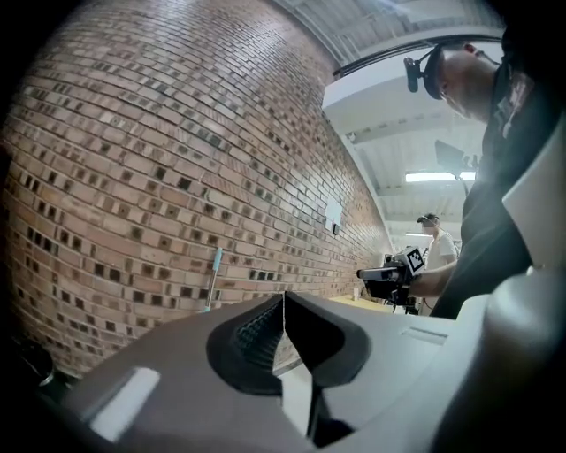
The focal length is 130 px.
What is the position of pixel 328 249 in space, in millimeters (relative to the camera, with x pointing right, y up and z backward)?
(417, -217, -1149)

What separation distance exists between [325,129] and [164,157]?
4.392 feet

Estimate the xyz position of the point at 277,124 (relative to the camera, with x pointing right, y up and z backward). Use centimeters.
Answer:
(-3.0, 65.2, -74.4)

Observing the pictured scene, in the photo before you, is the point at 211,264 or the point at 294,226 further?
the point at 294,226

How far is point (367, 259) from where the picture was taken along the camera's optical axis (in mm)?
2057

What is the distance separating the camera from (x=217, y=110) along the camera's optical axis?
0.50 meters

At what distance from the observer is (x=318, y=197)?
3.372 feet

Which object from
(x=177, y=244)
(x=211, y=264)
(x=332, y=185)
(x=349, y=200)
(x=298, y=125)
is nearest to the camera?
(x=177, y=244)

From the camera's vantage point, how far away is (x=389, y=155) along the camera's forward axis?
1.71 m

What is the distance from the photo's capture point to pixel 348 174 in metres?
1.43

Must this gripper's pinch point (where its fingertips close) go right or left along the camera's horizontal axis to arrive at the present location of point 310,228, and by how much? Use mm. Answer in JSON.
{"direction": "right", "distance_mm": 205}

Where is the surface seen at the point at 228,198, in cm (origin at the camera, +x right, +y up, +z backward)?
(-24.4, 12.1, -58.2)

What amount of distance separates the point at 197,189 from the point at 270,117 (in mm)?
638

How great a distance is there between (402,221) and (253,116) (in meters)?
4.47

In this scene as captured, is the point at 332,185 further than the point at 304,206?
Yes

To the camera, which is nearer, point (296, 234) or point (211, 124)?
point (211, 124)

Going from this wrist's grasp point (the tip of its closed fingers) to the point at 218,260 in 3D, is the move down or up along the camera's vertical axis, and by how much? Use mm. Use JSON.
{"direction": "down", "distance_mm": 102}

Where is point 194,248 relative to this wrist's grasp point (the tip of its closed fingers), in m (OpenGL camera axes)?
(-0.370, -0.043, -0.379)

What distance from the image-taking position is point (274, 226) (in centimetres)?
75.4

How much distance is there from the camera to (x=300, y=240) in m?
0.90

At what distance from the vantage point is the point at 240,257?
628mm

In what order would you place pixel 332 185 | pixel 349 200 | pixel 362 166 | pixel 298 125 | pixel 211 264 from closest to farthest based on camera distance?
pixel 211 264 < pixel 298 125 < pixel 332 185 < pixel 349 200 < pixel 362 166

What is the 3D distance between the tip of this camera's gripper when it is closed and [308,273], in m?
0.94

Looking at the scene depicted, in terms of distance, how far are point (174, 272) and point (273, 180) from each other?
66.5 cm

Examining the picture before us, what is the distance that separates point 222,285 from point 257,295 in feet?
0.73

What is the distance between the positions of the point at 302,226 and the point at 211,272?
0.61 meters

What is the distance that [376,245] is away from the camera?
249.1 centimetres
